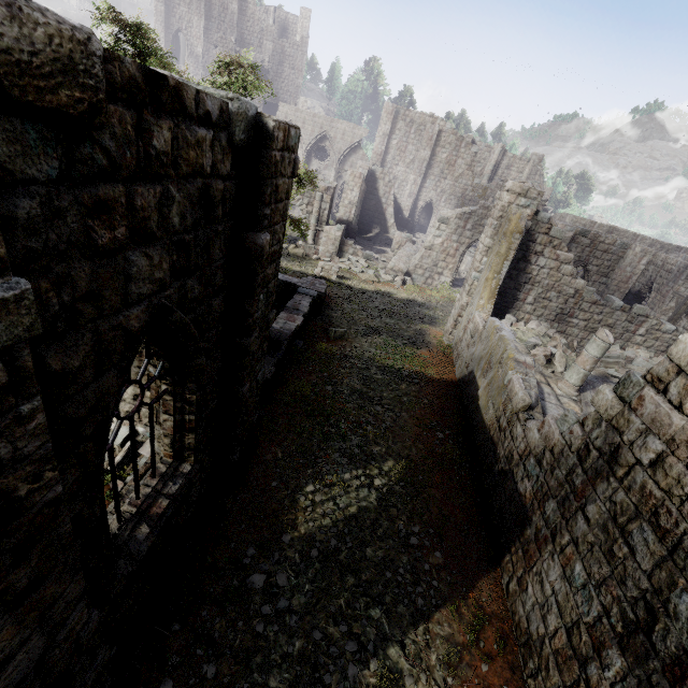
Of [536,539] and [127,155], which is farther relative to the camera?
[536,539]

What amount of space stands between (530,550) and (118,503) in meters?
6.61

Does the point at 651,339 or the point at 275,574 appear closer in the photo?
the point at 275,574

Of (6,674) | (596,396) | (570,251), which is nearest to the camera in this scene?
(6,674)

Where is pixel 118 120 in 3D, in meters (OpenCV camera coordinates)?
(-1.48, -1.46, 2.25)

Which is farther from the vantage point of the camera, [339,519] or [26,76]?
[339,519]

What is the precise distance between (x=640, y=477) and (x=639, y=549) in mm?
856

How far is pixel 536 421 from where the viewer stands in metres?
7.54

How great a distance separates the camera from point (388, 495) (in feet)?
25.9

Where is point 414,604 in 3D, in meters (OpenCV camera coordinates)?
(1.22, 4.51, 5.96)

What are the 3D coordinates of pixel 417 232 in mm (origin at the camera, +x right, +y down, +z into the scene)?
(9071, -13706, 42375)

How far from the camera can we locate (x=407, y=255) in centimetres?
2591

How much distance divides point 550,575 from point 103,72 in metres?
7.89

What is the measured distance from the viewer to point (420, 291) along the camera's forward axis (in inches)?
928

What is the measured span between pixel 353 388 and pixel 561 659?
770 cm

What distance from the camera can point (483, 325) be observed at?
486 inches

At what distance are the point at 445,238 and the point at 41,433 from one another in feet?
79.8

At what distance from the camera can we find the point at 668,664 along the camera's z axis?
11.6ft

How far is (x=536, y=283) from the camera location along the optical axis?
590 inches

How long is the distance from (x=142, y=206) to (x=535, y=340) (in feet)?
46.0

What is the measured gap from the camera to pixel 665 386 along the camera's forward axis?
458 cm

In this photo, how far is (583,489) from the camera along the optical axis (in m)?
5.36

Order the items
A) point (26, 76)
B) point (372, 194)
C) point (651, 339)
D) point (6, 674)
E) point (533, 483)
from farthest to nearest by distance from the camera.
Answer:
point (372, 194), point (651, 339), point (533, 483), point (6, 674), point (26, 76)
